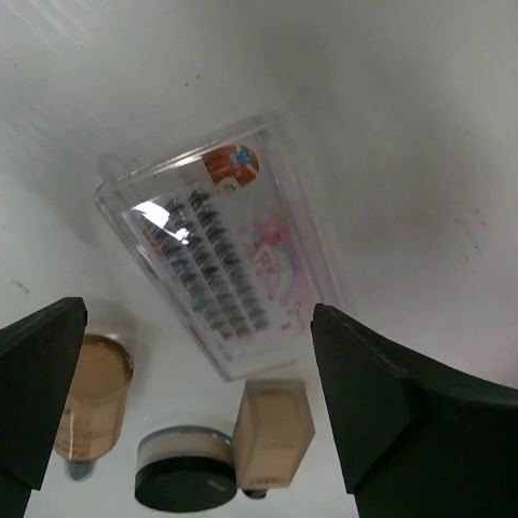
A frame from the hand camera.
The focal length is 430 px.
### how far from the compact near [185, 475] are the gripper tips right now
Roughly 13.3 cm

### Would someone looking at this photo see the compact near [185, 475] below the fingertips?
Yes

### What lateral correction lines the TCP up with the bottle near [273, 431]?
Right by 3.6 cm

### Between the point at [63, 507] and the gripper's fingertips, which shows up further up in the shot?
The gripper's fingertips

